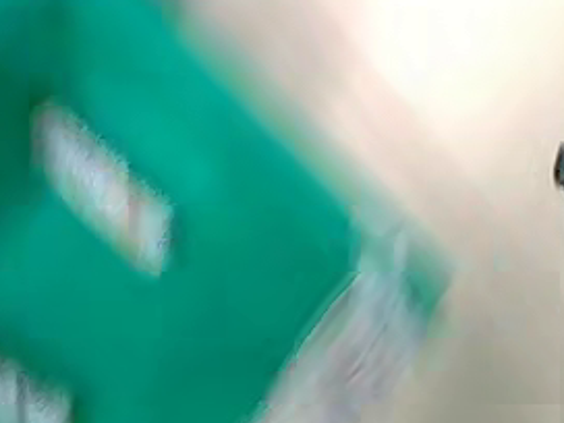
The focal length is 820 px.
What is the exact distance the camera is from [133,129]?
0.745 ft

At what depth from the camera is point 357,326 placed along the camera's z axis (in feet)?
0.645

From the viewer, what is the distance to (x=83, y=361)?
0.223 meters

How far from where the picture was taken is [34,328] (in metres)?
0.219

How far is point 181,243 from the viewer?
0.236 m

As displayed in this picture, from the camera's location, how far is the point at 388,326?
0.666 ft

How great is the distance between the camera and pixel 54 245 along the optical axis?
8.81 inches

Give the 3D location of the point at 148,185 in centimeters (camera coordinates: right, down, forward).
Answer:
(-3.9, -0.7, 23.5)

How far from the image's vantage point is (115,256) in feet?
0.754

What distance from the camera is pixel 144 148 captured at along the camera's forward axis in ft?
0.756
